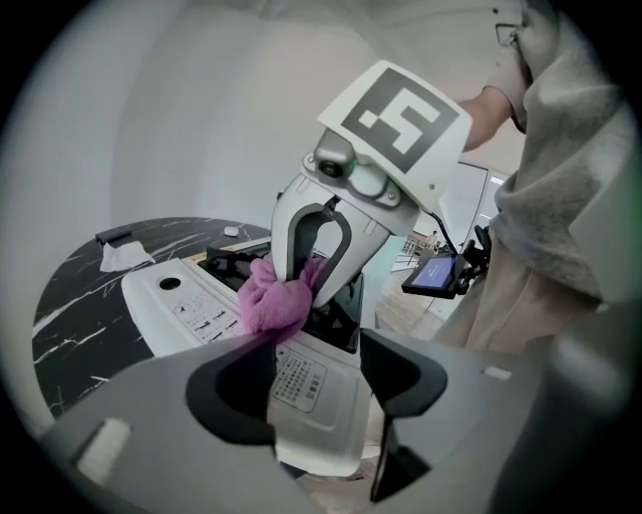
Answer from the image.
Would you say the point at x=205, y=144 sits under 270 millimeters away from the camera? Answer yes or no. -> No.
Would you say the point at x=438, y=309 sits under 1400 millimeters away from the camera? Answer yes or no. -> No.
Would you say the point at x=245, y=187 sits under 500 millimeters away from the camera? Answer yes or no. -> No.
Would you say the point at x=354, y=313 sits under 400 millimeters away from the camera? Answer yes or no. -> Yes.
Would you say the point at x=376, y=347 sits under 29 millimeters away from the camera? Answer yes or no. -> No.
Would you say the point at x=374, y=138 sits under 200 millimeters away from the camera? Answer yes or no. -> Yes.
